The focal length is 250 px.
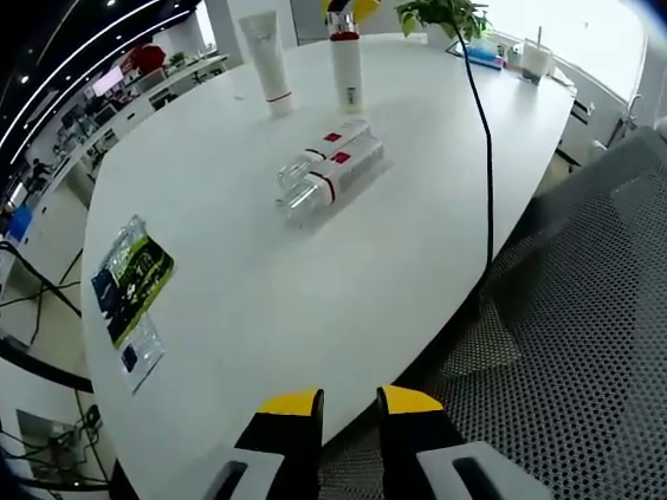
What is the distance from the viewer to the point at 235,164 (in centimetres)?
29.2

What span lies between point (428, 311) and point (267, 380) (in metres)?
0.118

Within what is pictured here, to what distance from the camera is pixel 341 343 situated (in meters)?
0.154

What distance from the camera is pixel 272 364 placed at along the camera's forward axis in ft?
0.495

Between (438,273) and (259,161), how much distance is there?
239 mm

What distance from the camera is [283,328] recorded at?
6.50 inches

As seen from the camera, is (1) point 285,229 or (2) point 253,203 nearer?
(1) point 285,229

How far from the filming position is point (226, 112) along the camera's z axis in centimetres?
42.8

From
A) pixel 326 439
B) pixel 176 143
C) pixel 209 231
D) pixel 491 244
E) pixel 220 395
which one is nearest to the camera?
pixel 326 439

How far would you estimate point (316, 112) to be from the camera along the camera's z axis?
0.347 metres

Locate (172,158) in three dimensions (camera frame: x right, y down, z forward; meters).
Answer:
(-0.287, -0.168, 0.356)

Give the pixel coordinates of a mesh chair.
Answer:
(596, 330)

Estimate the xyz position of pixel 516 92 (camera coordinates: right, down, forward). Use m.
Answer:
(0.449, -0.420, 0.412)

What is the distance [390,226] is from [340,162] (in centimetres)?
7.3

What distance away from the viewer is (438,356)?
14.2 cm

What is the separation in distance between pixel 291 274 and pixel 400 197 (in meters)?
0.118

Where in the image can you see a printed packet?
(129, 280)

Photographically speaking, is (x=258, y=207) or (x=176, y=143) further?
(x=176, y=143)

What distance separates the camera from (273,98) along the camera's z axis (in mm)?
331
